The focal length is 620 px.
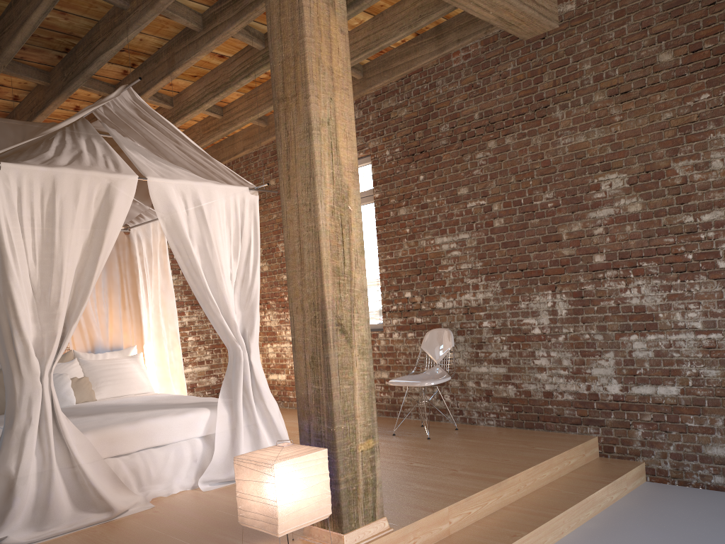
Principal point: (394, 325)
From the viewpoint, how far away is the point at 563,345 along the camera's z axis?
500 cm

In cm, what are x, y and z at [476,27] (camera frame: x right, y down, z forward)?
(69, -251, 525)

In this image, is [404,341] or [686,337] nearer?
[686,337]

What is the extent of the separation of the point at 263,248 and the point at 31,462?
14.7ft

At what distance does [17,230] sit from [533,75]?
3.84 metres

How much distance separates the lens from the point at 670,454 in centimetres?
448

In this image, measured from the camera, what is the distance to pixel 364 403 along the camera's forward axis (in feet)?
10.1

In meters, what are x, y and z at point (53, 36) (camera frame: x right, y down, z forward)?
(-2.72, -2.31, 4.98)

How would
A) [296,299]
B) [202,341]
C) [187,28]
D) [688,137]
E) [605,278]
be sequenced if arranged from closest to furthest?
[296,299] → [688,137] → [605,278] → [187,28] → [202,341]

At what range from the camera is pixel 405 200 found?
237 inches

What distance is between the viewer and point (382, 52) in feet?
19.5

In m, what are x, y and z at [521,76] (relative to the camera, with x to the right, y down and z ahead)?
(1.03, -2.02, 5.07)

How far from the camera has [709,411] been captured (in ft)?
14.1

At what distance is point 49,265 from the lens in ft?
12.0

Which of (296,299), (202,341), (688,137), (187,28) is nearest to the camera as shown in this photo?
(296,299)

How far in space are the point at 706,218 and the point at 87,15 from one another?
4.76 metres

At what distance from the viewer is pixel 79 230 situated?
3.76 m

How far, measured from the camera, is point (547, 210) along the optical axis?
4999 mm

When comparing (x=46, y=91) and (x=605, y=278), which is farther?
(x=46, y=91)

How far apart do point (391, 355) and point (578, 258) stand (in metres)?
2.20

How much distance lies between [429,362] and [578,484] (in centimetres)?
192

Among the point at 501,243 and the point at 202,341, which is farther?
the point at 202,341

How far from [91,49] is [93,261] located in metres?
2.20
